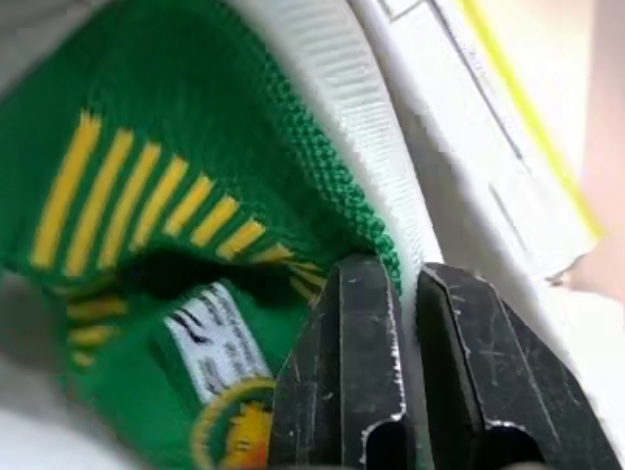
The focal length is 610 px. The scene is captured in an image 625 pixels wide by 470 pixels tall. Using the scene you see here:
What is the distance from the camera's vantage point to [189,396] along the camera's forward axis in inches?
4.73

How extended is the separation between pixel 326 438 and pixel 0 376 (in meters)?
0.096

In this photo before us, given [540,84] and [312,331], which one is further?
[540,84]

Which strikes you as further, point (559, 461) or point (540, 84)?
point (540, 84)

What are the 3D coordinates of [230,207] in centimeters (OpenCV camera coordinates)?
(-1.4, -0.5, 11.1)

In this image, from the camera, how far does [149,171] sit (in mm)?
110

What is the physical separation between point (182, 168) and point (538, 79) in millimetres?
233

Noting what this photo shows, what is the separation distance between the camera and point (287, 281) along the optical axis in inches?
4.66

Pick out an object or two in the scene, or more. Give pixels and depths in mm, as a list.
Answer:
- shoe [148, 174]: 111 mm

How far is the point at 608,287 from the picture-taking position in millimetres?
283

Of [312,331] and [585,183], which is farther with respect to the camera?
[585,183]

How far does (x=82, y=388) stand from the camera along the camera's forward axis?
12.8 centimetres

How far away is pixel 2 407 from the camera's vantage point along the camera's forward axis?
0.430 feet

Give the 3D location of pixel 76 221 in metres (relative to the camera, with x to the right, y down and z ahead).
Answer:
(-0.042, -0.002, 0.114)

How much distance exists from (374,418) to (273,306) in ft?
0.204

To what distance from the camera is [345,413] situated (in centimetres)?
6.4

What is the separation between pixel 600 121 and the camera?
32.3 cm

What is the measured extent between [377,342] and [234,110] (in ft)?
0.171
